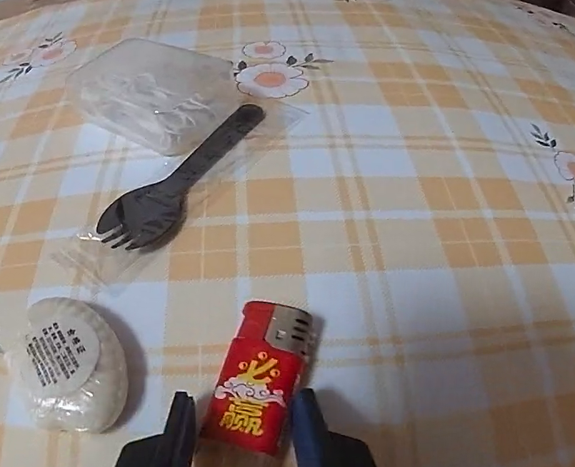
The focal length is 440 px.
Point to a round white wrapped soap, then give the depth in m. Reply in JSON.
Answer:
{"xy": [72, 376], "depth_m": 0.115}

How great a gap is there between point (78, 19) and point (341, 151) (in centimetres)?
27.8

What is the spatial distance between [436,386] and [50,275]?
14.7 centimetres

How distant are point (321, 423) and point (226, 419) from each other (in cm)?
2.9

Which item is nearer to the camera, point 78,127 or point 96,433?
point 96,433

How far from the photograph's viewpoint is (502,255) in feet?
0.543

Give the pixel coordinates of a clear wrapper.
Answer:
[171, 183]

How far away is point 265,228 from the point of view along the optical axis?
16.9 cm

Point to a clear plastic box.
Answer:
(157, 90)

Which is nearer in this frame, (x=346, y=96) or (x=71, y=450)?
(x=71, y=450)

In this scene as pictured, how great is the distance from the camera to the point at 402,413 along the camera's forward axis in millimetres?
125

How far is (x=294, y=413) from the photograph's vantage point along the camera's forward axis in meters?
0.114

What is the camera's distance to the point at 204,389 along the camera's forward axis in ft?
0.422

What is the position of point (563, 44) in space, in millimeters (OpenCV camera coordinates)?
(262, -187, 328)

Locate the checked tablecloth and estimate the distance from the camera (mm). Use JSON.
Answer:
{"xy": [457, 268], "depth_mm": 161}

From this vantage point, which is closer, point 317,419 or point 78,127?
point 317,419

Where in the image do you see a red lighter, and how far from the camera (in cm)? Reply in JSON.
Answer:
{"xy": [243, 433], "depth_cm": 11.2}

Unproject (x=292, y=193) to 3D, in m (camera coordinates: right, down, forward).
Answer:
(0.002, -0.016, 0.181)

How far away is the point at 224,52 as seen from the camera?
261 millimetres

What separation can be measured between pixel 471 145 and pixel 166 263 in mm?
159

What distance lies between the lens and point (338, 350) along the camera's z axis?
13.9 cm

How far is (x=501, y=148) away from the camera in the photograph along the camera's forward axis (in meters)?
0.209
